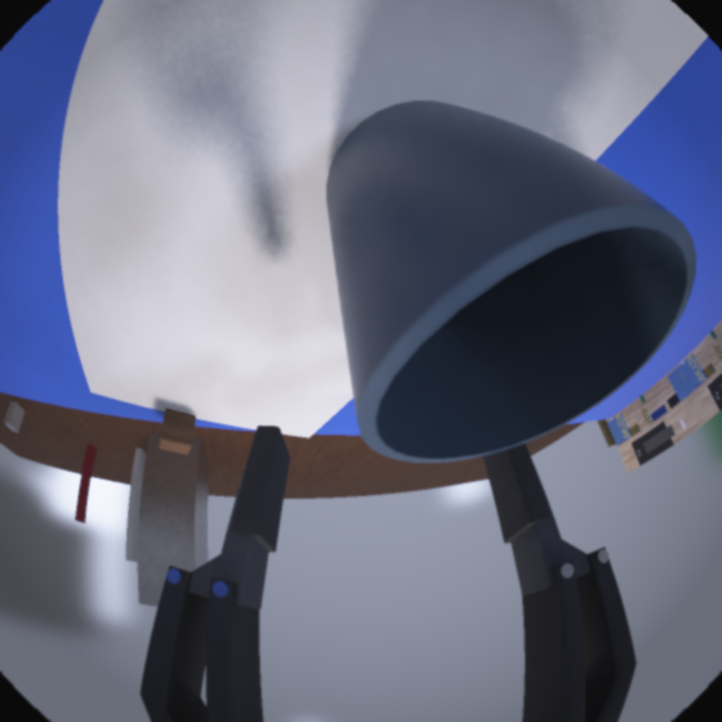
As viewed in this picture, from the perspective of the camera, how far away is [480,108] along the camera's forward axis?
73mm

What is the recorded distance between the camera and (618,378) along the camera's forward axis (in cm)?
6.0

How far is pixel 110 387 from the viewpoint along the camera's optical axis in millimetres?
166

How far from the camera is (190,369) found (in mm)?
166

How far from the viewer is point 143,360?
5.95 inches

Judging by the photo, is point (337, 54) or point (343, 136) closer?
point (337, 54)

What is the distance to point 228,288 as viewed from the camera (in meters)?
0.12

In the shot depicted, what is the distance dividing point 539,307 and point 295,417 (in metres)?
0.19

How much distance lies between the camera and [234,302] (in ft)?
0.43

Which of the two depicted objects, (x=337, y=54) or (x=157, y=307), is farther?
(x=157, y=307)

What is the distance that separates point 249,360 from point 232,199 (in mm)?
98

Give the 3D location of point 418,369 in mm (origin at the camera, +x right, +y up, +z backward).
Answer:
(18, -3, -91)

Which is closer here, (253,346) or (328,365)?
(253,346)

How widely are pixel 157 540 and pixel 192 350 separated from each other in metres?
2.21

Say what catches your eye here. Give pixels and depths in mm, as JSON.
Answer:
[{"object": "mug", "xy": [463, 236], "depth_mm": 28}, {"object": "block", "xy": [177, 431], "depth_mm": 193}]

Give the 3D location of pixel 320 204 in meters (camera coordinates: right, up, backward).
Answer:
(-0.015, 0.059, -0.101)

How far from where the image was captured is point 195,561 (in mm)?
1462

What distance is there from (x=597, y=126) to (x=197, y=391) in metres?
0.28
